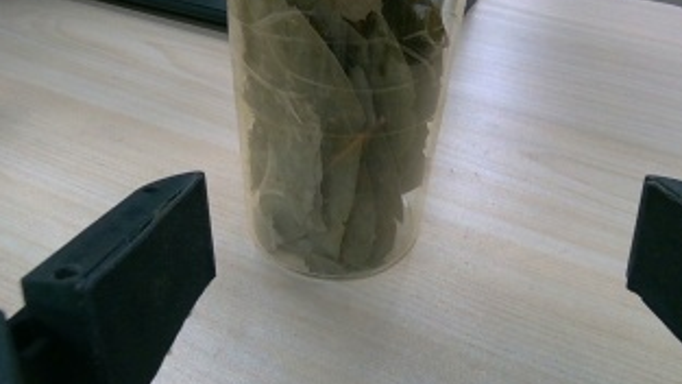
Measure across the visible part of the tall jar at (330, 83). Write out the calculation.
Physical span: about 5.9 cm
Endpoints: (236, 93), (444, 73)
Apparent span = sqrt((444 - 236)^2 + (93 - 73)^2) = 209 px
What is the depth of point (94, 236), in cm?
6.7
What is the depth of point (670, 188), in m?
0.086
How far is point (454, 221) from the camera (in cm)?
18.8
